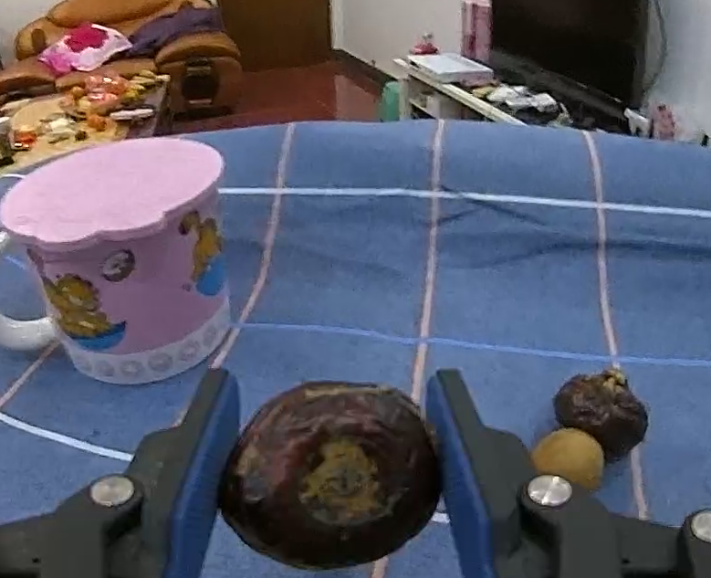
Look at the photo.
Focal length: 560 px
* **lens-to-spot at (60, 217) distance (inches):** 7.6
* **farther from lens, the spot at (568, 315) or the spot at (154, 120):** spot at (154, 120)
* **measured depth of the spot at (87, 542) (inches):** 2.6
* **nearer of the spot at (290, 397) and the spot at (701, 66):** spot at (290, 397)
